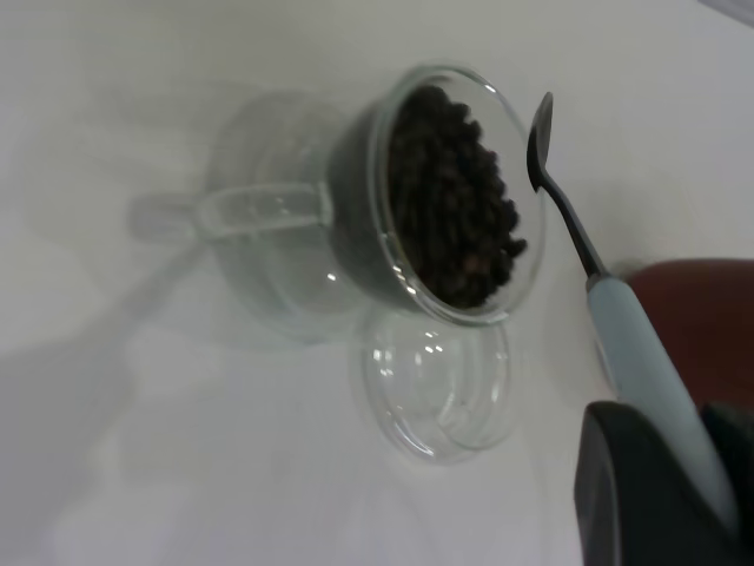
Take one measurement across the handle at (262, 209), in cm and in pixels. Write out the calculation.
Actual size ≈ 1.3 cm
Edge pixels: (260, 185), (264, 230)
Size in pixels = sqrt((264 - 260)^2 + (230 - 185)^2) = 45 px
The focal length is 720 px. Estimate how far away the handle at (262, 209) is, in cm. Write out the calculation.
Depth = focal length * actual size / size in pixels = 720 * 1.3 / 45 = 20.8 cm
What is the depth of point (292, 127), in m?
0.29
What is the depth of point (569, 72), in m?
0.43
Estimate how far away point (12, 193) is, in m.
0.22
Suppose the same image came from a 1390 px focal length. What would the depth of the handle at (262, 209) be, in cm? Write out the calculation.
Depth = focal length * actual size / size in pixels = 1390 * 1.3 / 45 = 40.2 cm
